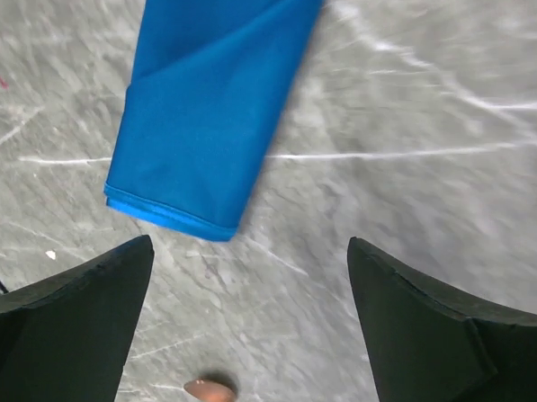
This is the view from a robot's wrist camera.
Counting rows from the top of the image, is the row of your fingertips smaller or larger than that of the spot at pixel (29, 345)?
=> smaller
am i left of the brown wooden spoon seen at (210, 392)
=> no
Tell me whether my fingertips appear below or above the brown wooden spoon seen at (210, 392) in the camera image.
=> above
